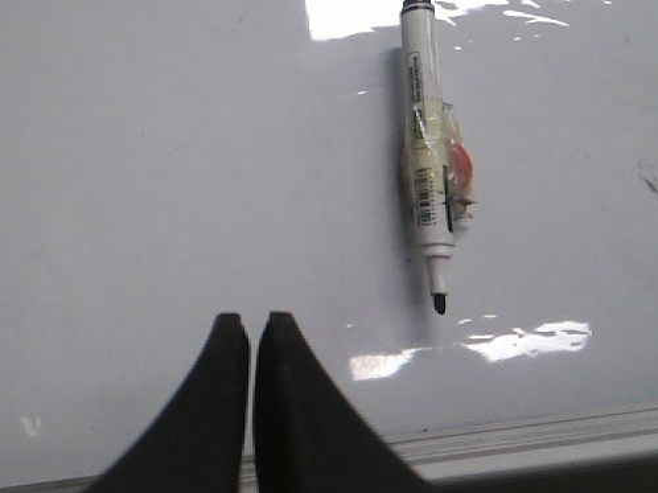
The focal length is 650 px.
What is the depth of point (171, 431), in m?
0.076
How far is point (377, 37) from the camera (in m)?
0.310
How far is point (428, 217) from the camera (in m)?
0.257
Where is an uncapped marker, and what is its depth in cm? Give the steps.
Pixel: (432, 156)
Edges: (404, 157), (449, 152)
Size in the image = sqrt((449 - 404)^2 + (157 - 152)^2) = 45 px
Actual size ≈ 1.8 cm
Depth = focal length * actual size / size in the image = 650 * 1.8 / 45 = 26.0 cm
